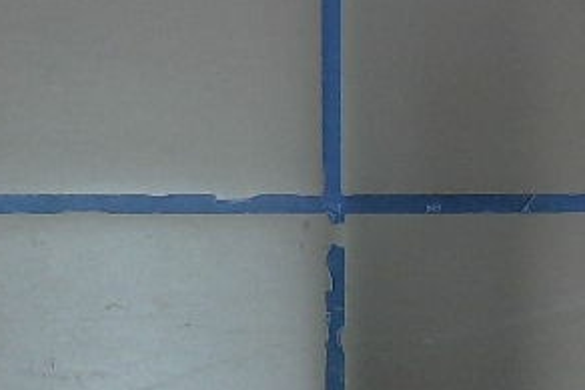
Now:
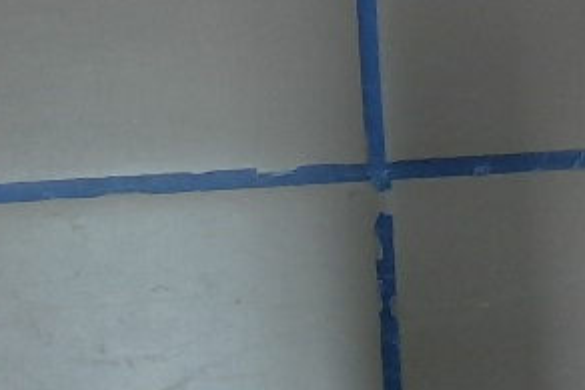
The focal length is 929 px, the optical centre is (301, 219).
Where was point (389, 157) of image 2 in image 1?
[344, 190]
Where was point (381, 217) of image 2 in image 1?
[333, 248]
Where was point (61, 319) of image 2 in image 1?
[14, 330]
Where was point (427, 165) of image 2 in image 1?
[380, 201]
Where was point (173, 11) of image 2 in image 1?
[142, 38]
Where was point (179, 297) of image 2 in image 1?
[131, 315]
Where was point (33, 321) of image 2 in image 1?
out of view
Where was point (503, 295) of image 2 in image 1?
[448, 332]
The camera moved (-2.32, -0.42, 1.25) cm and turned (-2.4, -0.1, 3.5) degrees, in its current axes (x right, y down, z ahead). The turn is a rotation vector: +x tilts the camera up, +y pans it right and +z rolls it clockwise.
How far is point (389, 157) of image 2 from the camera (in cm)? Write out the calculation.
Same point in image 1: (344, 190)
Lens distortion: small
Corrected for the turn = (344, 190) rotated by (2.4, 0.1, -3.5) degrees = (343, 148)
Shift in x = 343 - 389 = -46 px
Pixels from centre = 343 - 301 = 42 px
Depth = (focal length · move right - pixels from centre · move ahead) / shift = (929 · (-2.32) - 42 · 1.25) / (-46) = (-2155.28 - 52.5) / (-46) = -2207.78 / (-46) = 48.0 cm
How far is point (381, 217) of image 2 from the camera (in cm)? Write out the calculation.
Same point in image 1: (333, 248)
Lens distortion: small
Corrected for the turn = (333, 248) rotated by (2.4, 0.1, -3.5) degrees = (335, 207)
Shift in x = 335 - 381 = -46 px
Pixels from centre = 335 - 301 = 34 px
Depth = (focal length · move right - pixels from centre · move ahead) / shift = (929 · (-2.32) - 34 · 1.25) / (-46) = (-2155.28 - 42.5) / (-46) = -2197.78 / (-46) = 47.8 cm
